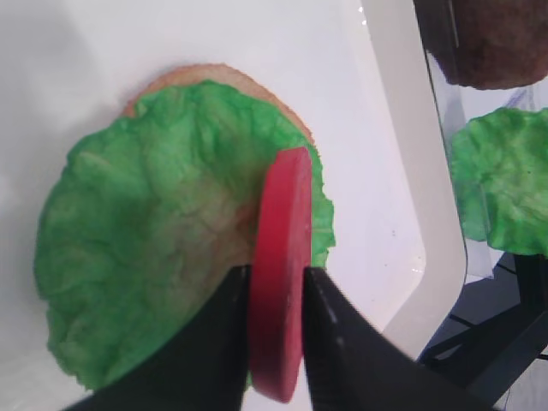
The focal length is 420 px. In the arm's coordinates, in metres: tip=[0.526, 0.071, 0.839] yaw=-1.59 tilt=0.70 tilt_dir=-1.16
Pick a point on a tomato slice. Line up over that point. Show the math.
Tomato slice: at (281, 274)
Spot straight below the gripper: (212, 255)
Offset right in the picture ≈ -0.014 m (as if seen from straight overhead; perspective puts the point's pixel right of the landing spot)
Offset up in the picture ≈ 0.011 m (as if seen from straight overhead; perspective puts the point's pixel below the landing spot)
Picture right, in the arm's axes = (cos(yaw), sin(yaw)) = (cos(-1.59), sin(-1.59)) = (-0.019, -1.000)
Picture up, in the arm's axes = (-sin(yaw), cos(yaw)) = (1.000, -0.019)
Move = offset right × picture right + offset up × picture up = -0.014 × (-0.019, -1.000) + 0.011 × (1.000, -0.019) = (0.011, 0.014) m
Target = tip + move = (0.526, 0.071) + (0.011, 0.014) = (0.537, 0.085) m
Length of the move = √(0.011² + 0.014²) = 0.018 m
Lined up before the move (within 0.02 m)? 0.018 < 0.02, so yes
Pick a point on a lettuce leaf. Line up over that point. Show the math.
Lettuce leaf: at (163, 256)
Spot straight below the gripper: (212, 255)
Offset right in the picture ≈ -0.019 m
Offset up in the picture ≈ 0.004 m
Picture right, in the arm's axes = (cos(yaw), sin(yaw)) = (cos(-1.59), sin(-1.59)) = (-0.019, -1.000)
Picture up, in the arm's axes = (-sin(yaw), cos(yaw)) = (1.000, -0.019)
Move = offset right × picture right + offset up × picture up = -0.019 × (-0.019, -1.000) + 0.004 × (1.000, -0.019) = (0.004, 0.019) m
Target = tip + move = (0.526, 0.071) + (0.004, 0.019) = (0.530, 0.090) m
Length of the move = √(0.004² + 0.019²) = 0.019 m
Lined up before the move (within 0.02 m)? 0.019 < 0.02, so yes
